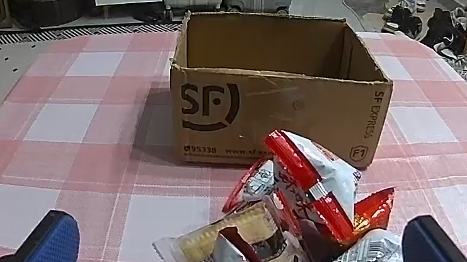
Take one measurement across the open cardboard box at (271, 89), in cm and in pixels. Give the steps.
True span ≈ 23.5 cm
Endpoints: (169, 87), (391, 93)
Span in pixels = √((391 - 169)² + (93 - 87)²) = 222 px
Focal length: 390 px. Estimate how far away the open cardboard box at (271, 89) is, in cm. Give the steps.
Distance = focal length · true span / span in pixels = 390 · 23.5 / 222 = 41.3 cm
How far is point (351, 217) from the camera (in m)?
0.294
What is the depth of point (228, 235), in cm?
23.7
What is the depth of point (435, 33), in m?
1.944
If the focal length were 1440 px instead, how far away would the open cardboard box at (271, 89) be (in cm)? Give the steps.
Distance = focal length · true span / span in pixels = 1440 · 23.5 / 222 = 152.4 cm
